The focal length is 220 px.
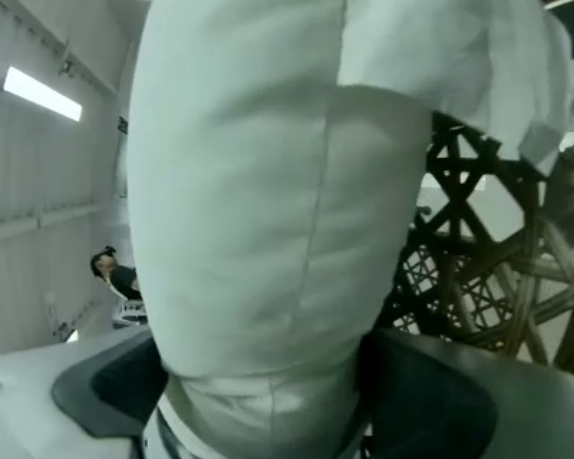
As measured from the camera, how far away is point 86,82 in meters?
1.99

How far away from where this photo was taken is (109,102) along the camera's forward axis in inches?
105.52

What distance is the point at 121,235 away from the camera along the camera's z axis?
324.1 cm

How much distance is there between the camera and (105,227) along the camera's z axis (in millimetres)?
3097

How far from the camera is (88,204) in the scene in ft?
9.05

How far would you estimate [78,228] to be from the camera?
2.56 metres

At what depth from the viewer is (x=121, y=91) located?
2826 millimetres

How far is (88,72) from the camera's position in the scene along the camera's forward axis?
1798 mm

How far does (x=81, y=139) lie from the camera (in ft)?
7.45
